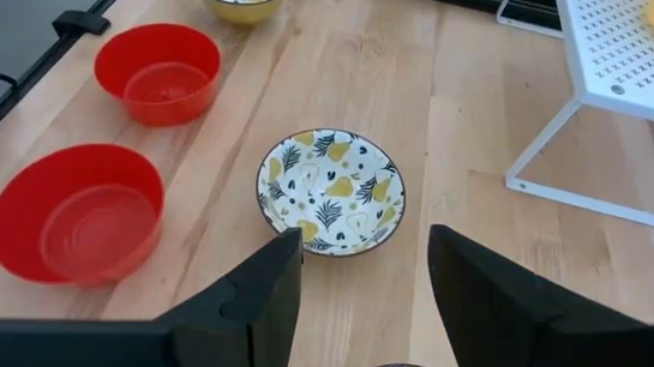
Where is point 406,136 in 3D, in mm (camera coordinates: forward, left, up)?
(430, -88, 53)

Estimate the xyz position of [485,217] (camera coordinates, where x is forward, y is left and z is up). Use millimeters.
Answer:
(384, -157, -34)

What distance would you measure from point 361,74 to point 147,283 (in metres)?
0.33

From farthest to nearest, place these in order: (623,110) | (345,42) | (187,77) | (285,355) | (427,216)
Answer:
(345,42)
(187,77)
(427,216)
(623,110)
(285,355)

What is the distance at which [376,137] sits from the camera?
0.42m

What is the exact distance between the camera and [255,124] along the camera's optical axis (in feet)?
1.35

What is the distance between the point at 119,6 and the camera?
1.629 feet

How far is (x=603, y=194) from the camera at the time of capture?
0.42m

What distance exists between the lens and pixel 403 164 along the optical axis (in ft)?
1.34

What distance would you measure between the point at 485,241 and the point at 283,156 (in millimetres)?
206

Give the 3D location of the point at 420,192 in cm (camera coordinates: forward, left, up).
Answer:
(39.0, -9.4, -0.9)

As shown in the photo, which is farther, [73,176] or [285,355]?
[73,176]

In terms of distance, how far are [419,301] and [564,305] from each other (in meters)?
0.28

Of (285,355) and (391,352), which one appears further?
(391,352)

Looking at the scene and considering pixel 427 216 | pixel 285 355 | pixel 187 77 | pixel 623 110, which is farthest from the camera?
pixel 187 77

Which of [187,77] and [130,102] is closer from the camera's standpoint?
[130,102]

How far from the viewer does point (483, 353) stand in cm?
7.6

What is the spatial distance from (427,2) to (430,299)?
46.4 cm

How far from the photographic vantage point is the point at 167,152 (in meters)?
0.38

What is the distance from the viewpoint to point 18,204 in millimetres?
295

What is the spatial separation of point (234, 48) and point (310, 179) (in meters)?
0.23

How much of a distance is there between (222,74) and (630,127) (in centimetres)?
51.3

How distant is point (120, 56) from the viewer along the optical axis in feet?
1.31
